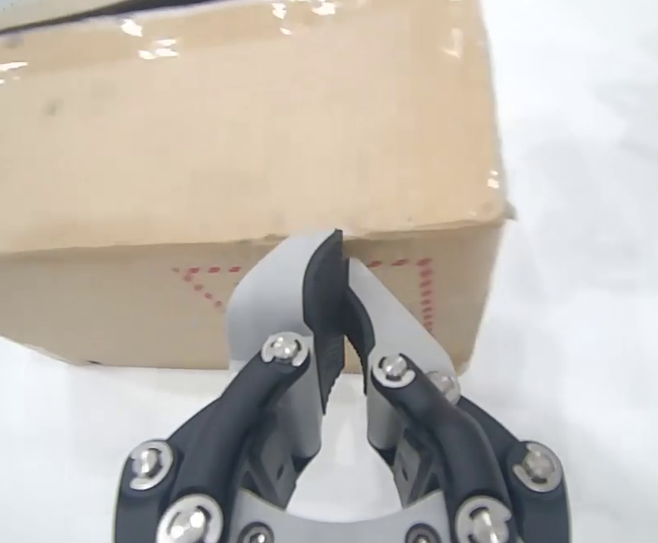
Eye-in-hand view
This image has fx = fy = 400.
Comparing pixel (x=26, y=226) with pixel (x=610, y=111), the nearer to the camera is pixel (x=26, y=226).
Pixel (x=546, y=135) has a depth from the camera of three hundred sixteen millimetres.
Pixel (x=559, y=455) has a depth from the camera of two hundred nine millimetres.
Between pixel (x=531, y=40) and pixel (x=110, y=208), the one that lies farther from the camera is pixel (x=531, y=40).
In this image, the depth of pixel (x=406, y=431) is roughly eighty-two millimetres.
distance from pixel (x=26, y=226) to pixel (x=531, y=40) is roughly four hundred forty-six millimetres
